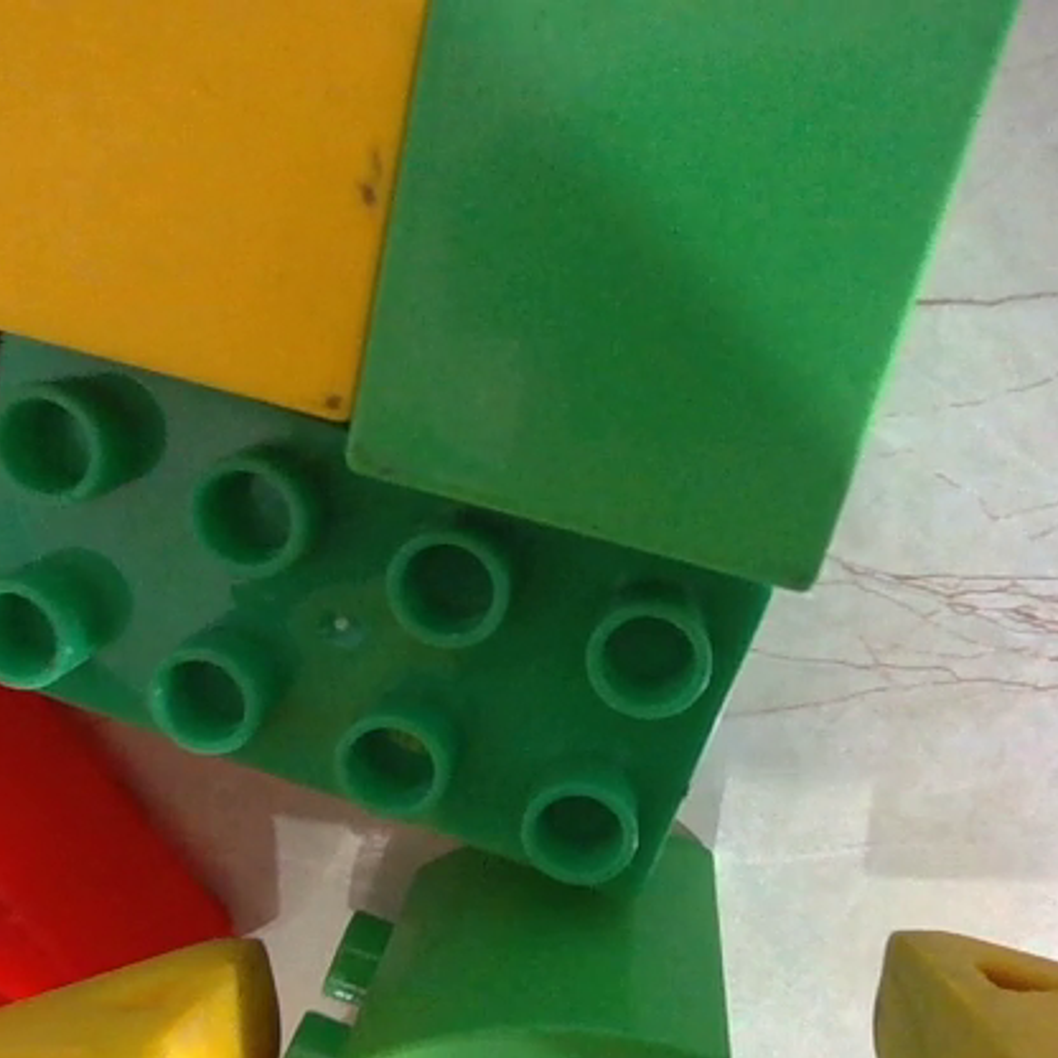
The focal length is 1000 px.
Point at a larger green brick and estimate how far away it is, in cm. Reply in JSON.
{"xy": [342, 637], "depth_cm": 8.1}
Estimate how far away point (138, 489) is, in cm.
7.9
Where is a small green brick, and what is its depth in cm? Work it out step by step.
Position in the image: (520, 1044)
Edges: (354, 1024), (726, 1024)
Size in pixels = 726 - 354 = 372 px
Real size ~ 3.0 cm
Distance = focal length * real size / size in pixels = 1000 * 3.0 / 372 = 8.1 cm
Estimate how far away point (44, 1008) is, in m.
0.07
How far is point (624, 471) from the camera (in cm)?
6.3
